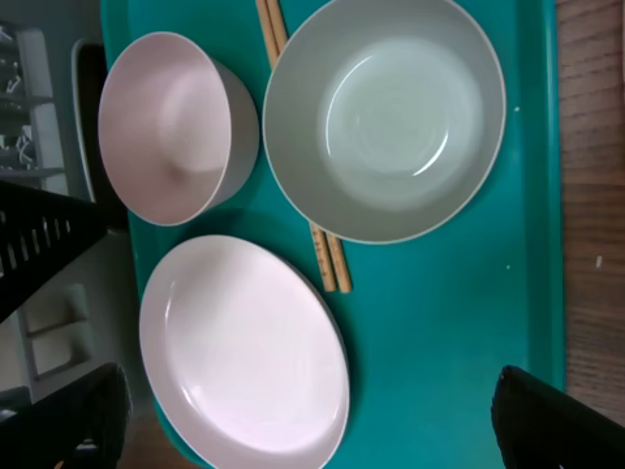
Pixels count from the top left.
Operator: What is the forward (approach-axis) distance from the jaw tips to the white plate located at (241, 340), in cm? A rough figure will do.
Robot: 19
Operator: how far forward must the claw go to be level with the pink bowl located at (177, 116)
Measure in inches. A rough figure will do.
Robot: 10
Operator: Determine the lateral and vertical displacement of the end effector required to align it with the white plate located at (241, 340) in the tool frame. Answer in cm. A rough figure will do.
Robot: left 5 and down 14
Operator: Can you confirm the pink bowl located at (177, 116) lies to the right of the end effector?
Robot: No.
